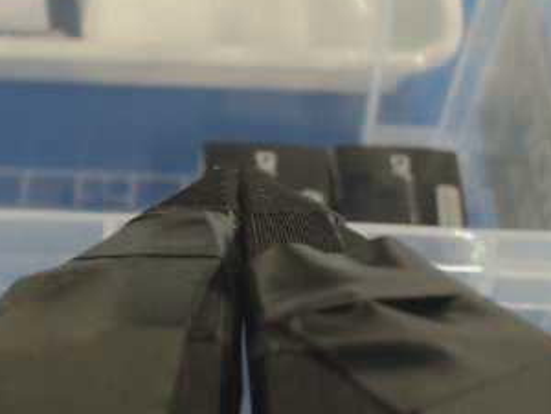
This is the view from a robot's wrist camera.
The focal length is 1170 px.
Q: What's the camera depth reading for the spot at (476, 162) in cm?
A: 46.2 centimetres
Q: Quick one: the spot at (147, 146) nearer the lens than the spot at (19, 243)? Reply YES or NO.
A: NO
Q: The spot at (318, 142): how much farther than the spot at (502, 251) in cm?
A: 21.2 centimetres
Q: Guess how far the spot at (303, 172) is from the lens. [cm]
A: 42.2 centimetres
